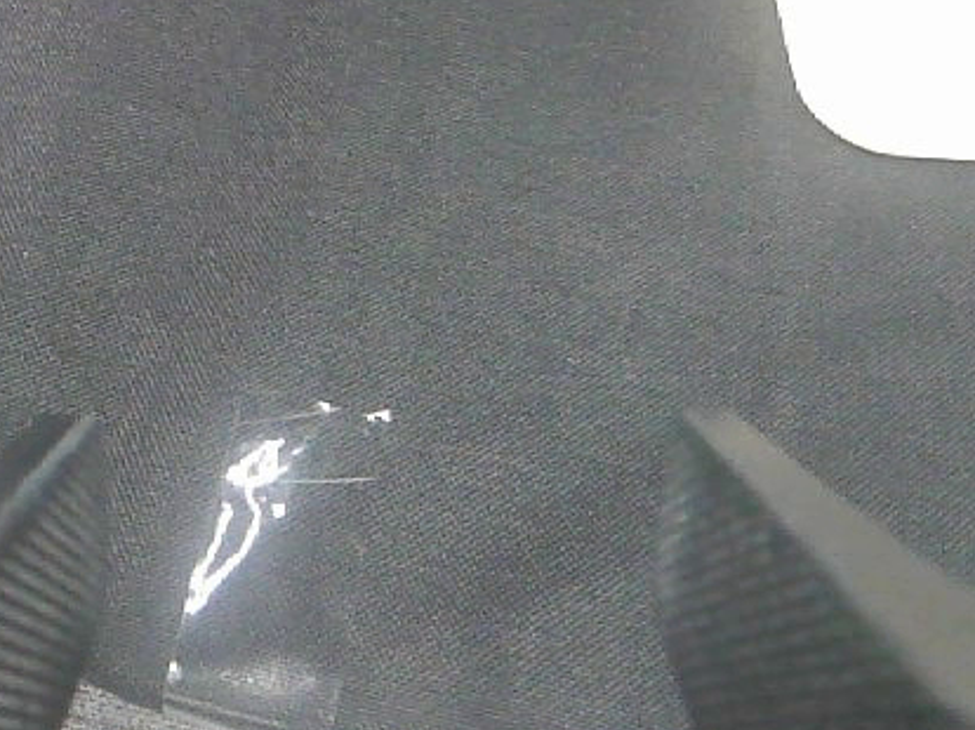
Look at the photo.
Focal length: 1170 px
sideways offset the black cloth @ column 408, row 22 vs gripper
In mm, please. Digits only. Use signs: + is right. 17
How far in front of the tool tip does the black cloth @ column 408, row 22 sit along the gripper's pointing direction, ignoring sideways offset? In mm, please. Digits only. 337
